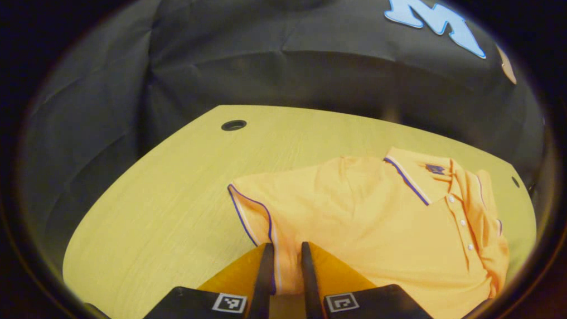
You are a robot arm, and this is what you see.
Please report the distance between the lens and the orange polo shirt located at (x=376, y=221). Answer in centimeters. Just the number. 15.7
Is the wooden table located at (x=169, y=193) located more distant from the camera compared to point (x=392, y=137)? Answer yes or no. no
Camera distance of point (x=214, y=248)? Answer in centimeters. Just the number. 13.7
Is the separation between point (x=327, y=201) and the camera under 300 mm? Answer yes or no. yes
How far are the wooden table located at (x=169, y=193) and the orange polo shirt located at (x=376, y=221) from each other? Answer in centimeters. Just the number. 25.8
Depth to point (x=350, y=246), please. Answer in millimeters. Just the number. 137
